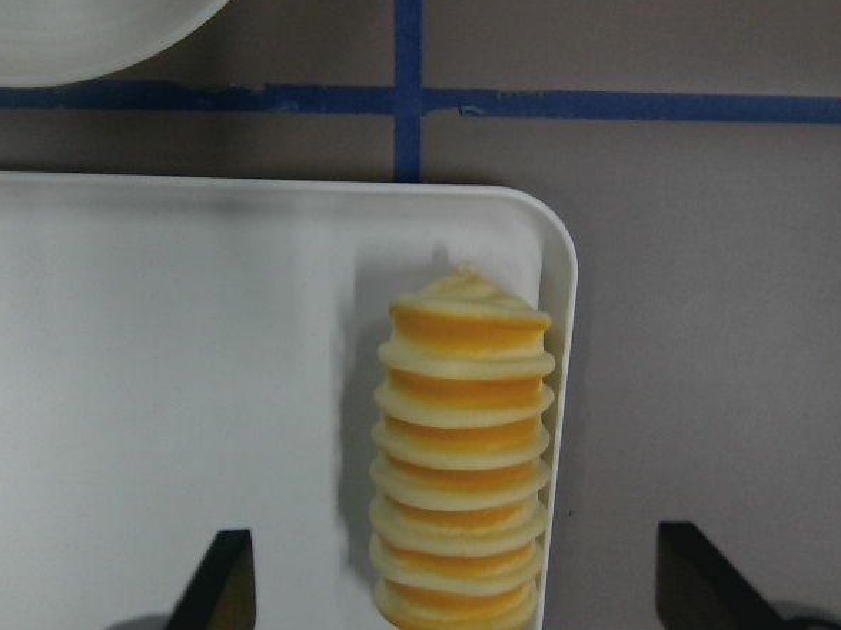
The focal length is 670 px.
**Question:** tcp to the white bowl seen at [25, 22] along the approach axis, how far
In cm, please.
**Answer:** Looks like 7.7 centimeters.

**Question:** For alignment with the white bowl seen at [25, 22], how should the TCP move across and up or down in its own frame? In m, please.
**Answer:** It's 0.138 meters to the left and 0.144 meters up in the gripper's frame.

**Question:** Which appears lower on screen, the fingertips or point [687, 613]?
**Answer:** Point [687, 613] is lower in the photo.

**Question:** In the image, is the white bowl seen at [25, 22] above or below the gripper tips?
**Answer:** The white bowl seen at [25, 22] appears above the gripper tips in the image.

